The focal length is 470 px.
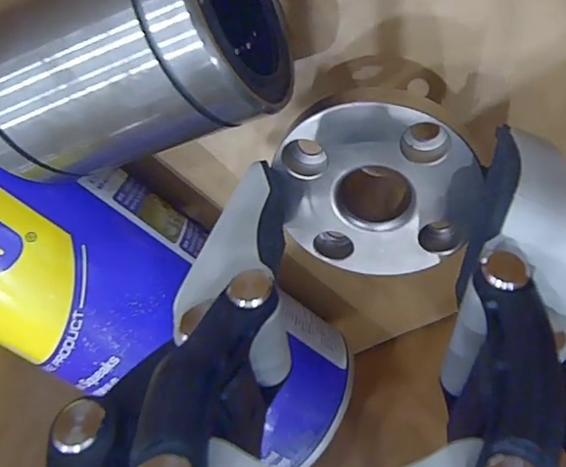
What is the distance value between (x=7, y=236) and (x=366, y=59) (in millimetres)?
108

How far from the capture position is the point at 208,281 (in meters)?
0.100

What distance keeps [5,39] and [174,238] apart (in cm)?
7.7

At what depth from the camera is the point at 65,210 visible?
0.141 meters

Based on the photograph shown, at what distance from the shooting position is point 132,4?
92 mm

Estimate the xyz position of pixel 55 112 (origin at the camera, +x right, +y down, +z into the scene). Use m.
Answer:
(-0.051, -0.027, 0.110)

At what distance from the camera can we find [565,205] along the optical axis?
84mm

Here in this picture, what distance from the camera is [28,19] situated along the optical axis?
3.94 inches

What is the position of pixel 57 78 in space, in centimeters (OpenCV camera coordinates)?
(-4.9, -3.3, 10.4)

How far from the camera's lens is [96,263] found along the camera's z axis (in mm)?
143

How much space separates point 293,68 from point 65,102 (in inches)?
2.26

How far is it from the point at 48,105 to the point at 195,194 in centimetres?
7.8

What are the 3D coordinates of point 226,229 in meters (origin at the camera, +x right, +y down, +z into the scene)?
(-0.013, -0.001, 0.109)

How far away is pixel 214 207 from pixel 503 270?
4.98 inches

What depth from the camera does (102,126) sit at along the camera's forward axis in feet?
0.365

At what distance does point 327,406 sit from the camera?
0.581 feet

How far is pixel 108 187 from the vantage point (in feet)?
0.506

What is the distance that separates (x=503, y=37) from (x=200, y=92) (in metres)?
0.084
